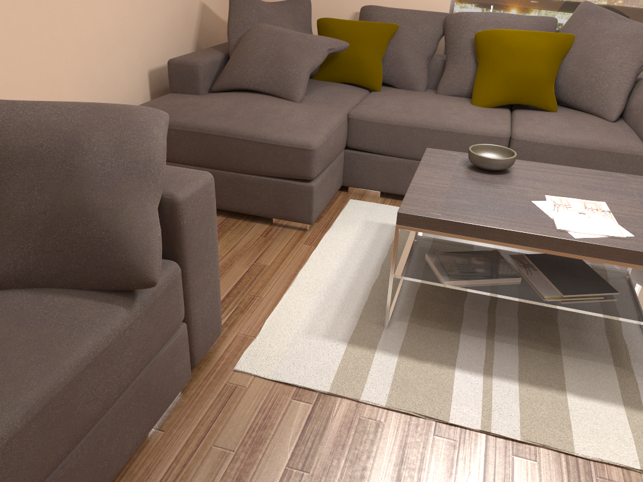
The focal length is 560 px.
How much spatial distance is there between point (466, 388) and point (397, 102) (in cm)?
214

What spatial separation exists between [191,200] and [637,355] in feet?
6.26

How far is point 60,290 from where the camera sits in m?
1.57

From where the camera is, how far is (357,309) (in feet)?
8.30

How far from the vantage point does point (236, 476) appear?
1.72 metres

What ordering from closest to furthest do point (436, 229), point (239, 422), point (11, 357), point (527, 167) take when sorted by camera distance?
point (11, 357) < point (239, 422) < point (436, 229) < point (527, 167)

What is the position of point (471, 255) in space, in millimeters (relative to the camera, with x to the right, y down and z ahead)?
(658, 65, 2445)

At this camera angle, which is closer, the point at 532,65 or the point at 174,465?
the point at 174,465

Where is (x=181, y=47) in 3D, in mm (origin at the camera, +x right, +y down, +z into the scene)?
(-1070, -1477, 4246)

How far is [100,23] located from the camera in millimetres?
3348

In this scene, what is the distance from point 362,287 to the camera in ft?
8.85

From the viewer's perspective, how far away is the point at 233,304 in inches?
100

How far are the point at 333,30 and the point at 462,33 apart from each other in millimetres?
927

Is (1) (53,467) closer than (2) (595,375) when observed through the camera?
Yes

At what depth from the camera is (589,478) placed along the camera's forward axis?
1768mm

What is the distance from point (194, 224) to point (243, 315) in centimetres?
74

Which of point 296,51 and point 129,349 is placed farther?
point 296,51

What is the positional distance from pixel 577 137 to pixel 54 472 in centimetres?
303

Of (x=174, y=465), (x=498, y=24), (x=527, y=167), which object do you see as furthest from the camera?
(x=498, y=24)

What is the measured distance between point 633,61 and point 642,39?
0.15 m

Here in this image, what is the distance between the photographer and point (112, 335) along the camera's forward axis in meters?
1.48

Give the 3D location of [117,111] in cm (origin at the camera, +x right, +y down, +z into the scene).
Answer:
(-64, -41, 174)

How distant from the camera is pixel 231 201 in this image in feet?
10.7
